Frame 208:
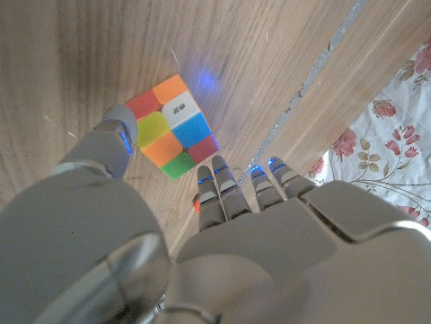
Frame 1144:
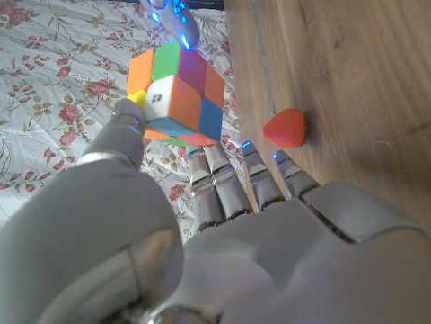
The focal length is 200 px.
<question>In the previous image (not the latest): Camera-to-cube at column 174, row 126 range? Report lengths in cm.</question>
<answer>14.3 centimeters.</answer>
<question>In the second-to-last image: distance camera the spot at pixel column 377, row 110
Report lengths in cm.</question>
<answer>39.3 centimeters.</answer>
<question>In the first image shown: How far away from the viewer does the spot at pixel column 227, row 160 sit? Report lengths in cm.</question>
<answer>29.3 centimeters.</answer>
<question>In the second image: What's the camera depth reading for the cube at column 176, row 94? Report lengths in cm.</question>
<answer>12.0 centimeters.</answer>
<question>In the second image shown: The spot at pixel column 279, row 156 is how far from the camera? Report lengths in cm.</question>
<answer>16.5 centimeters.</answer>
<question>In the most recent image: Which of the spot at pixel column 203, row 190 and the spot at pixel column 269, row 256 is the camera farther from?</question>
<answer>The spot at pixel column 203, row 190.</answer>
